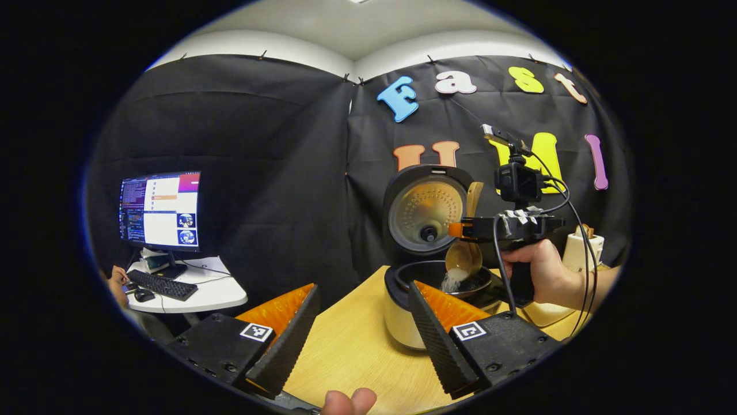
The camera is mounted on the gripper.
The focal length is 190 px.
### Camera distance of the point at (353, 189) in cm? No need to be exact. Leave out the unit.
97

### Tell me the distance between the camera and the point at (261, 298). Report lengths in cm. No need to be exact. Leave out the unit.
67

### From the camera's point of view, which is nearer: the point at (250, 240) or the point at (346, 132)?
point at (250, 240)

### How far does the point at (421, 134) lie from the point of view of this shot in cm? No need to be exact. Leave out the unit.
79

